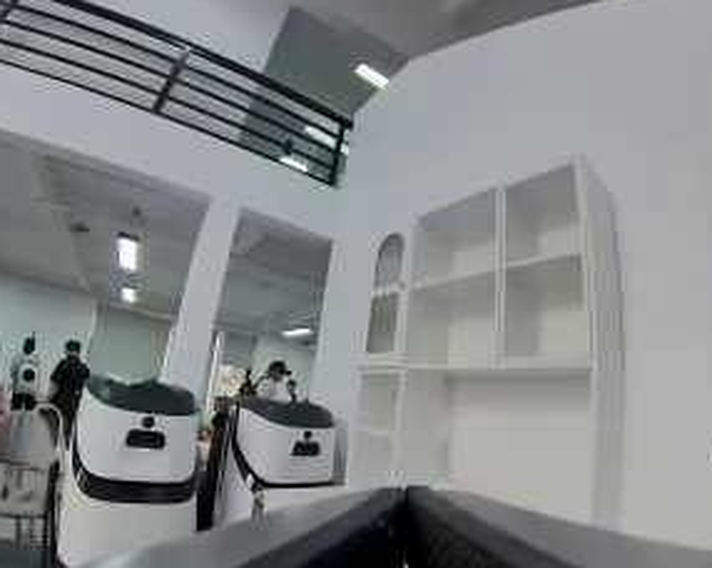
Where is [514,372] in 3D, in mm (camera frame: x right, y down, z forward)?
(494, 277, 1092)

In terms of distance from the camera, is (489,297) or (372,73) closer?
(489,297)

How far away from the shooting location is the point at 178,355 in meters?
2.242

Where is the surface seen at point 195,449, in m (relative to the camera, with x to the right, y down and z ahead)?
(-0.762, 0.761, 1.613)

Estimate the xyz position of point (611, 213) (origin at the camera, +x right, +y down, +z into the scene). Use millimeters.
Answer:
(849, -250, 1088)

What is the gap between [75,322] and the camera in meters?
5.392

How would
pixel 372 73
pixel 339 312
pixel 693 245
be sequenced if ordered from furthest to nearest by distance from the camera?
pixel 372 73 > pixel 339 312 > pixel 693 245

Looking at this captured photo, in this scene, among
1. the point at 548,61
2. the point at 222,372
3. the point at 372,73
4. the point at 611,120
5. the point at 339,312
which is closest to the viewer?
the point at 611,120

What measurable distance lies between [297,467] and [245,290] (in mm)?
3848

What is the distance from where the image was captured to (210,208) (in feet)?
8.200

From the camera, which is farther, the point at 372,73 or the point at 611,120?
the point at 372,73

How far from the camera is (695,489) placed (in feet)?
2.209

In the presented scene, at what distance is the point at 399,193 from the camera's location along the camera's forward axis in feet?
7.556

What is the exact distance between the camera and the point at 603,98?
122.4cm

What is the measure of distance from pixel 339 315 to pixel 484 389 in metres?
1.343

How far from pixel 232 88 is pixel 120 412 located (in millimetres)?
2602

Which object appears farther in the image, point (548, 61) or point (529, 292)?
point (548, 61)

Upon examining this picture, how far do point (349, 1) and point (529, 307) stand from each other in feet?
13.310

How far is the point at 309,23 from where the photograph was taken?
12.243ft

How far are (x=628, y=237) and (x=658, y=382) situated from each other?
1.559 ft

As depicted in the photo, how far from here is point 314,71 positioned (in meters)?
4.345

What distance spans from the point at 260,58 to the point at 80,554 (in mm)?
3794

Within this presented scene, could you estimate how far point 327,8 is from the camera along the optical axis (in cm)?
355.2
